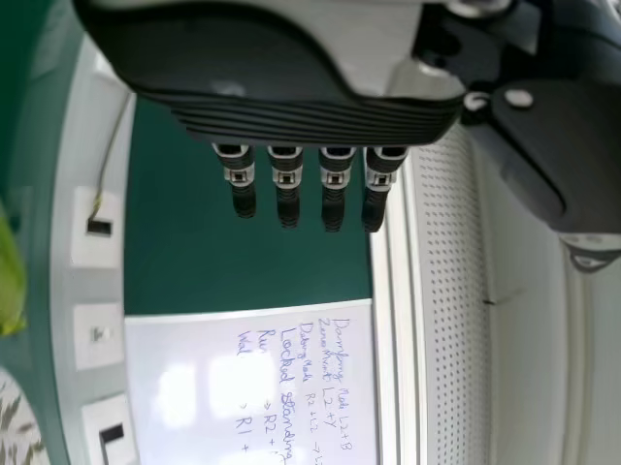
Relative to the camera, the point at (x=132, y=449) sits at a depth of 42.5cm.
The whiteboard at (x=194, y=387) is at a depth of 52.3cm.
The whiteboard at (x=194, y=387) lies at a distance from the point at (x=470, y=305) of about 65.0cm.
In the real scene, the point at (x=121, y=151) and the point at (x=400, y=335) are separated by 58.5cm, point to point.
